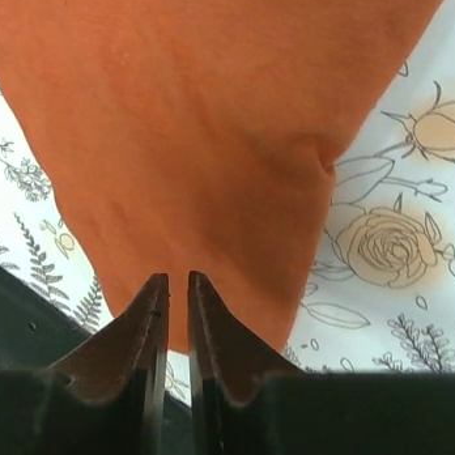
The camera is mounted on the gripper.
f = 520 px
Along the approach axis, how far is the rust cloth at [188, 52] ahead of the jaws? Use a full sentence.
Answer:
Depth-wise, along the approach, the rust cloth lies in front of the fingers by 2.0 in.
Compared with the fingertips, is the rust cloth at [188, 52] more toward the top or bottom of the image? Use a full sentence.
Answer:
The rust cloth at [188, 52] is closer to the top edge than the fingertips.
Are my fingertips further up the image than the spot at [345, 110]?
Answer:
No.
